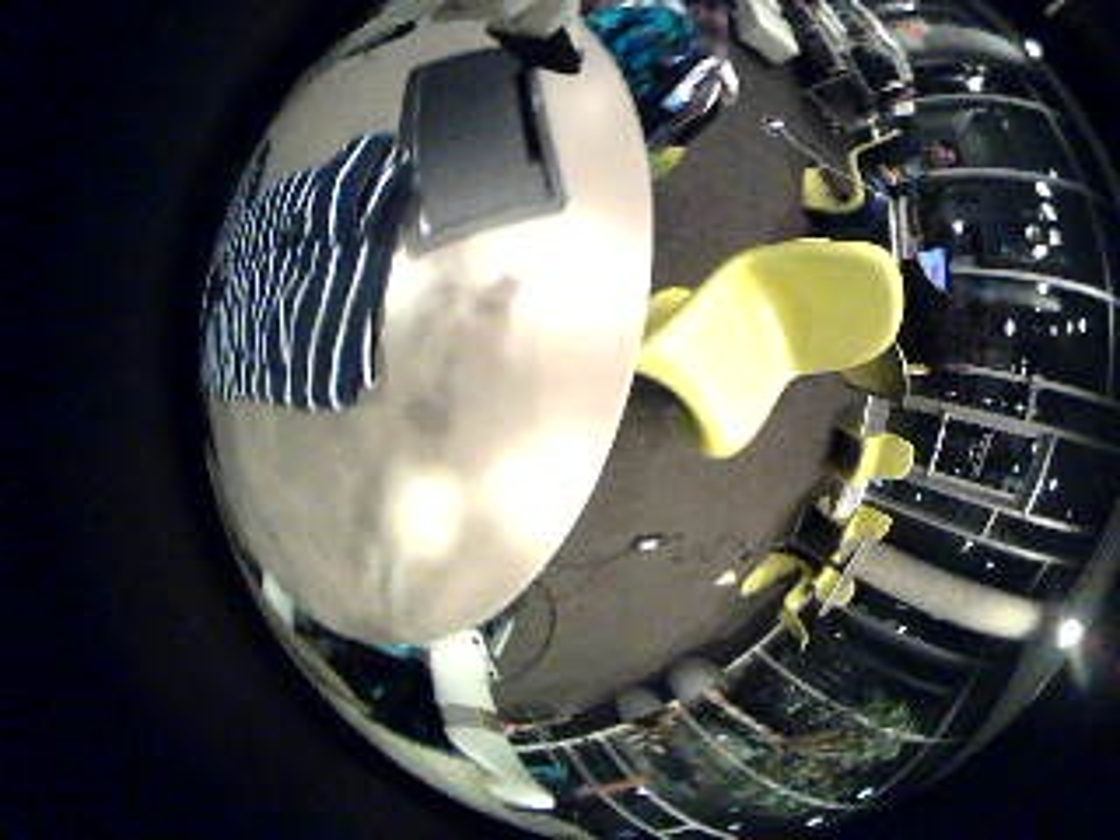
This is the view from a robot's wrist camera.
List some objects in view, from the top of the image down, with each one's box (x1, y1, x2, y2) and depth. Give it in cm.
- yellow chair: [802, 130, 900, 217], 155.6 cm
- yellow chair: [648, 147, 686, 182], 56.8 cm
- yellow chair: [637, 238, 903, 458], 83.2 cm
- yellow chair: [844, 343, 910, 399], 91.1 cm
- yellow chair: [840, 434, 914, 486], 208.0 cm
- yellow chair: [742, 553, 812, 598], 193.7 cm

